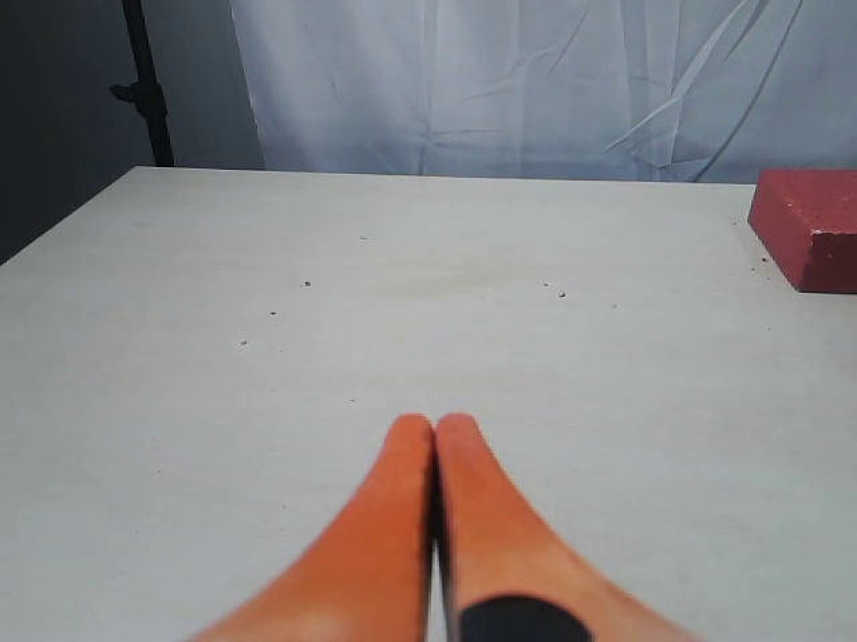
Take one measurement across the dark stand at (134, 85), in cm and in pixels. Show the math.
Physical size ≈ 4.8 cm
Edge pixels: (112, 91), (157, 81)
Size in pixels = √((157 − 112)² + (91 − 81)²) = 46 px
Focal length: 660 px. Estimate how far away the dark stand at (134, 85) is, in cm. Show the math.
Depth = focal length × physical size / size in pixels = 660 × 4.8 / 46 = 68.9 cm
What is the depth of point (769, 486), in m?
0.335
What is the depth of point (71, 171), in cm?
85.1
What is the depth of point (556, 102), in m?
0.673
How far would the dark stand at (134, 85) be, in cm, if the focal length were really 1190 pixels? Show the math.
Depth = focal length × physical size / size in pixels = 1190 × 4.8 / 46 = 124.2 cm
